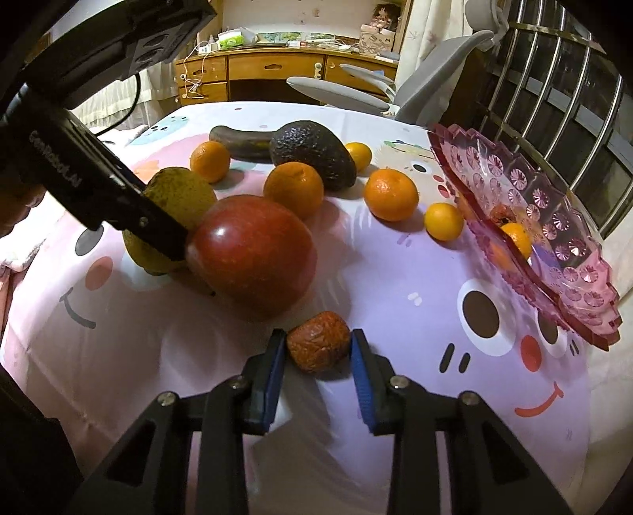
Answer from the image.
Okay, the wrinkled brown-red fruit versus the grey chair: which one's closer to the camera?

wrinkled brown-red fruit

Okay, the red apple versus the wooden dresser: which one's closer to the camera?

red apple

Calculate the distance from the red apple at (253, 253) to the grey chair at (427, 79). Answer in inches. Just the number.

23

